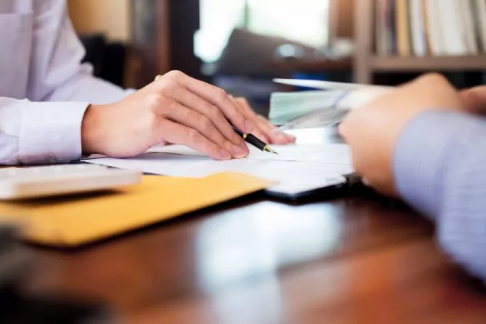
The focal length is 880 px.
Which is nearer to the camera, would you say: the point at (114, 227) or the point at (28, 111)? the point at (114, 227)
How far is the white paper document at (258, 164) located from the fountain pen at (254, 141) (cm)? 8.4 cm
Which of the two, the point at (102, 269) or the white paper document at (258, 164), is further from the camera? the white paper document at (258, 164)
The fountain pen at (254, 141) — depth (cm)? 95.8 cm
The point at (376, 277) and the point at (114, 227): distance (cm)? 18.4 cm
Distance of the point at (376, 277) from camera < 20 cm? no
